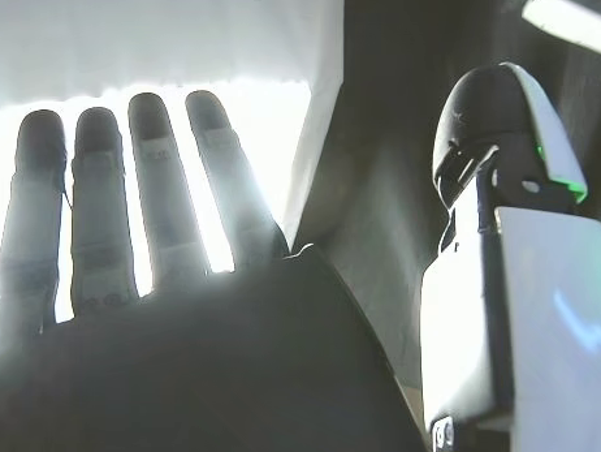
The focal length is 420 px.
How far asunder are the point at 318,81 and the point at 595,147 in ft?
1.408

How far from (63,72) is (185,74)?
139mm

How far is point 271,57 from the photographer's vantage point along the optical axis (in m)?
0.567

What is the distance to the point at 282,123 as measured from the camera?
0.619 m

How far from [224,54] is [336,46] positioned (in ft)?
0.695

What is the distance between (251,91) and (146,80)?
15.1cm

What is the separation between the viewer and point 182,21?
0.463m

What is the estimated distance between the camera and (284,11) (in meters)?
0.559

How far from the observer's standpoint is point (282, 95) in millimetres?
601

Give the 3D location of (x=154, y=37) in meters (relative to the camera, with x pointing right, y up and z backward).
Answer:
(-0.163, 0.210, -0.446)

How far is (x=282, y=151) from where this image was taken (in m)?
0.639

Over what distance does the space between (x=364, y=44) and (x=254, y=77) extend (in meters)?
0.237

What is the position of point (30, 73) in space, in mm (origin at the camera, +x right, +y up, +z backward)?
(-257, 146, -371)

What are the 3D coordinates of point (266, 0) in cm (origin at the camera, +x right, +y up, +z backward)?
(-4.5, 29.5, -53.3)

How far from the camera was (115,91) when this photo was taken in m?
0.437

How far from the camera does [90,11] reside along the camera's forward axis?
39.2 centimetres

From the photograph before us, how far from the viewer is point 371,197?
0.810m

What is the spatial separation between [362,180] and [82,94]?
516 millimetres
